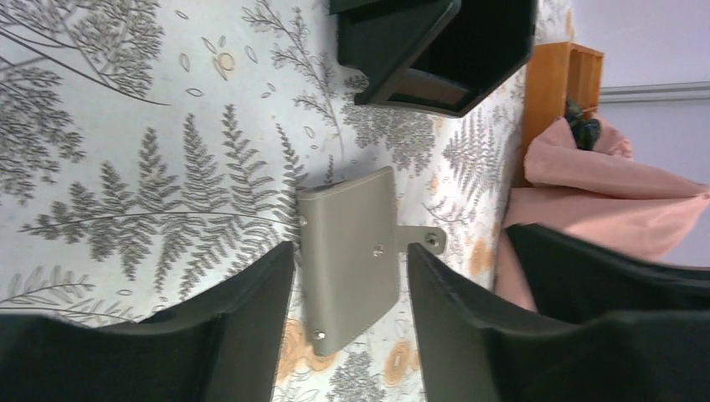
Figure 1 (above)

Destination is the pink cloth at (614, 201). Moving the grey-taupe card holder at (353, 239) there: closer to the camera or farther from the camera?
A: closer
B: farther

B

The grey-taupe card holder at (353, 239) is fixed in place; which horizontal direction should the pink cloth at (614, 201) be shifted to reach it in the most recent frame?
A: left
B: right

A

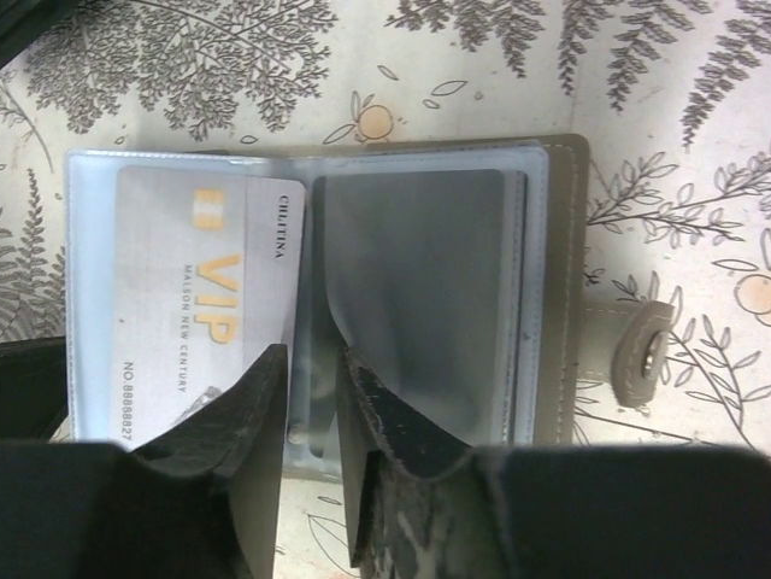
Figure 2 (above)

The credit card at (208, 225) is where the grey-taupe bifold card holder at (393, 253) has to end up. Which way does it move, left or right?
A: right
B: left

B

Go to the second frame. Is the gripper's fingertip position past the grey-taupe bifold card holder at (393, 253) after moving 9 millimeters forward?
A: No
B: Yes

A

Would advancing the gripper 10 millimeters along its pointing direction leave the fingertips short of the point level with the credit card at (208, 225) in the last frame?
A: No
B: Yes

B

